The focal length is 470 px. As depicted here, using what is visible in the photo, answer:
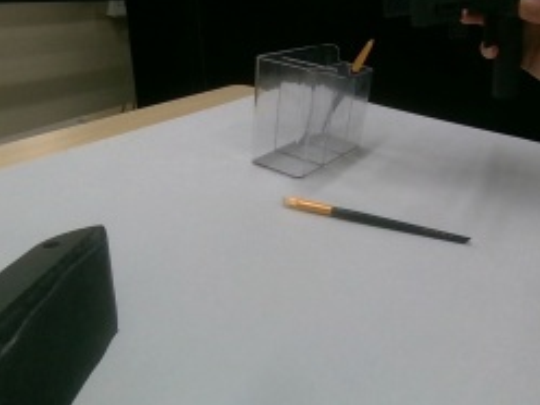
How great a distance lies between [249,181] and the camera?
42.4 centimetres

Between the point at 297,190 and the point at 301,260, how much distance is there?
108 millimetres

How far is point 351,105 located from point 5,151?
35.5 centimetres

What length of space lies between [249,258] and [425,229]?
0.462 feet

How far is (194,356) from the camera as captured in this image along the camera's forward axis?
23.7cm

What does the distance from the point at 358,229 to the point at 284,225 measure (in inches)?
2.24

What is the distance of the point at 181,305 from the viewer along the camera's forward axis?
0.27 m

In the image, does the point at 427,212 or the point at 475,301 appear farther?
the point at 427,212

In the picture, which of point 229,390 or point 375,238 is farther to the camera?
point 375,238

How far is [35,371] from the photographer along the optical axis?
0.220ft

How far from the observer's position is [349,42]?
113.6 cm

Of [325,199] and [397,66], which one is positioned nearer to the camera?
[325,199]

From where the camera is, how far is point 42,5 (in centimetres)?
153.9

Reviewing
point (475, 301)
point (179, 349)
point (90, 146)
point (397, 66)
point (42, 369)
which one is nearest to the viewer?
point (42, 369)

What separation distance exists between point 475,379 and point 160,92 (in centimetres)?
148.1

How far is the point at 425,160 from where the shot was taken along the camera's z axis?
0.50 metres

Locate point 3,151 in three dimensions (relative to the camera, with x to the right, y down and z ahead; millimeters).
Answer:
(-273, -52, 493)

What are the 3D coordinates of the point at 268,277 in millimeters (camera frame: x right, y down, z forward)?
(0, 48, 299)

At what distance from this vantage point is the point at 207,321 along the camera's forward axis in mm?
260

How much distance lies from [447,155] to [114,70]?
1634mm

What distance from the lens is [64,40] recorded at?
1643mm

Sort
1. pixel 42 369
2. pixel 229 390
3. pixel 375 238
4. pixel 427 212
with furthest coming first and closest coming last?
pixel 427 212, pixel 375 238, pixel 229 390, pixel 42 369

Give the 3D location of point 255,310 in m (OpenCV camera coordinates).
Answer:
(-0.008, 0.062, 0.271)
